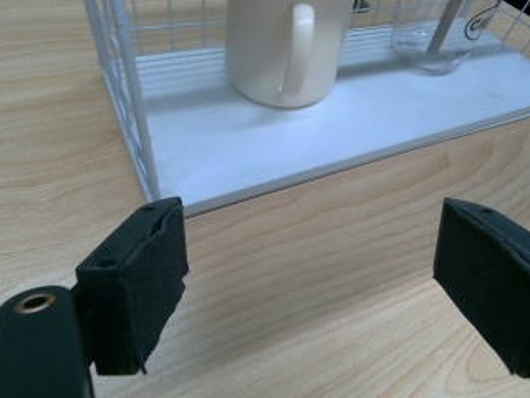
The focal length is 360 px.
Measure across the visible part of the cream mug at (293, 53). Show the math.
Physical size ≈ 7.7 cm
Edges: (226, 53), (338, 53)
Size in pixels = 338 - 226 = 112 px
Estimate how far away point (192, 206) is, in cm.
20.3
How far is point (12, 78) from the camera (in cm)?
26.6
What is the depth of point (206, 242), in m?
0.204
